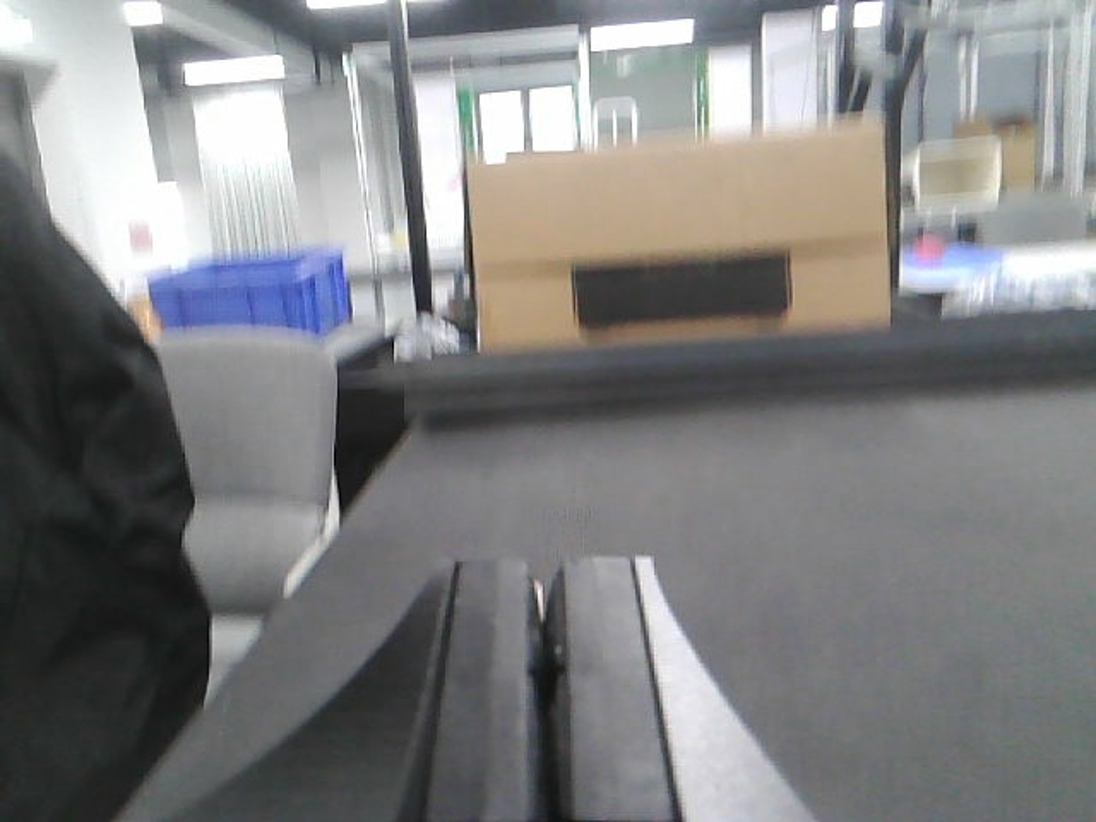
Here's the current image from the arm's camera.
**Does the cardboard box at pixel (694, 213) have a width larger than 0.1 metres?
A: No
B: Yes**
B

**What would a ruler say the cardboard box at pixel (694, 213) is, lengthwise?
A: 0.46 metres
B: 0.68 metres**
A

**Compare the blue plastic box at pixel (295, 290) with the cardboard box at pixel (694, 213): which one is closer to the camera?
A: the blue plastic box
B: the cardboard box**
B

